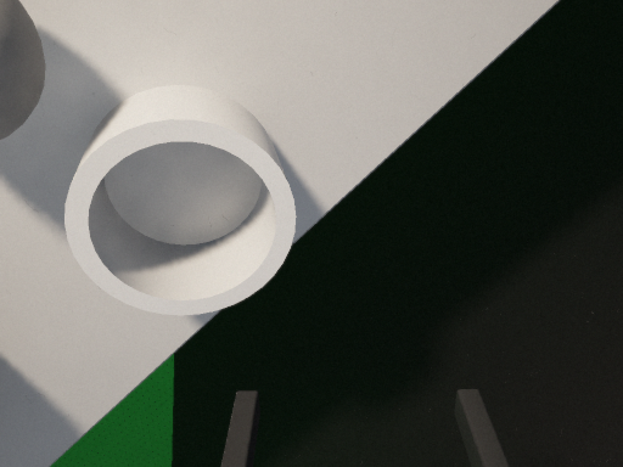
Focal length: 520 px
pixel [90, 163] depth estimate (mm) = 194
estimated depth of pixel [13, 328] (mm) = 279
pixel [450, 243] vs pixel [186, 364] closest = pixel [450, 243]
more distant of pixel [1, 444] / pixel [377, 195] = pixel [377, 195]
